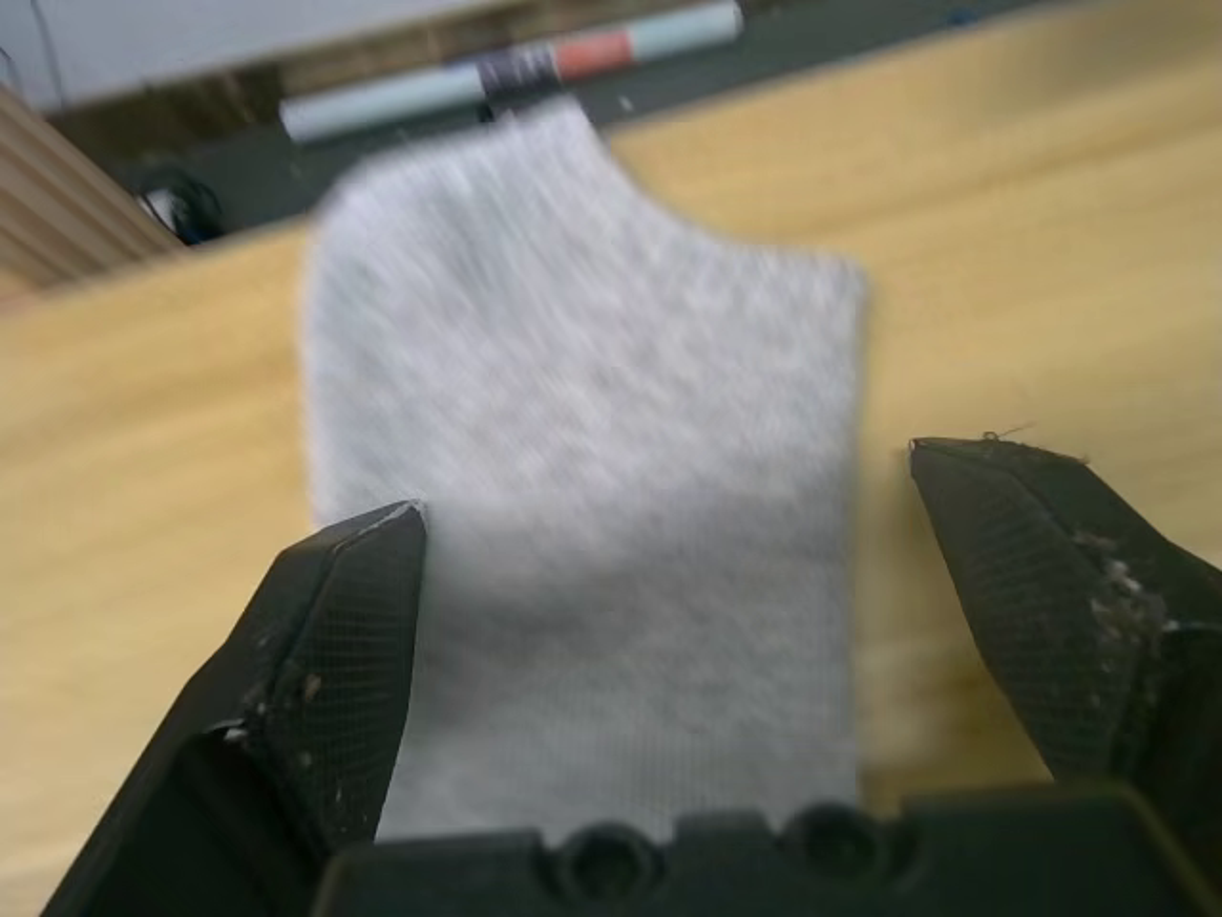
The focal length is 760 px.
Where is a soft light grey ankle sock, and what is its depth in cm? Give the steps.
Position in the image: (608, 390)
Edge pixels: (312, 469), (852, 469)
Size in the image = 852 - 312 = 540 px
Actual size ≈ 7.8 cm
Distance from the camera = focal length × actual size / size in the image = 760 × 7.8 / 540 = 11.0 cm
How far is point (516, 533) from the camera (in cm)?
10.6
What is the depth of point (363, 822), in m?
0.076
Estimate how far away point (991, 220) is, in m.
0.120
